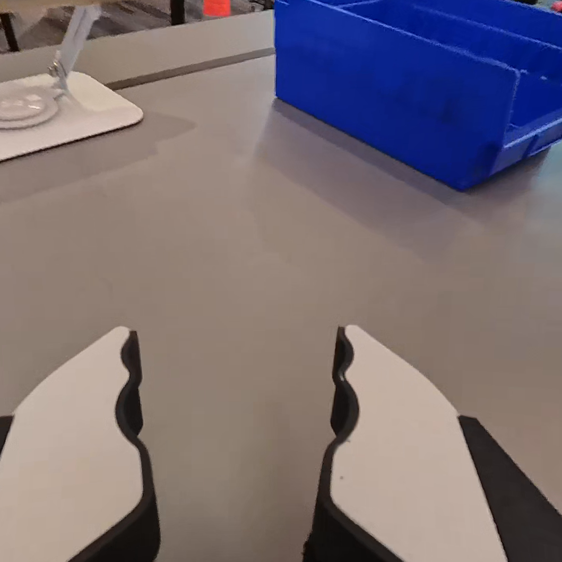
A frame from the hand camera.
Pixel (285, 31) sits 52 centimeters from the camera.
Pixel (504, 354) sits 29 centimeters from the camera.
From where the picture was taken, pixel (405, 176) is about 46 centimeters away.
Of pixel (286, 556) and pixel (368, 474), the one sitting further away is pixel (286, 556).
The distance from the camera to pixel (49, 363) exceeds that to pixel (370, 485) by 16 centimeters.
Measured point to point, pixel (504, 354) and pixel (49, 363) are 28 centimeters apart.
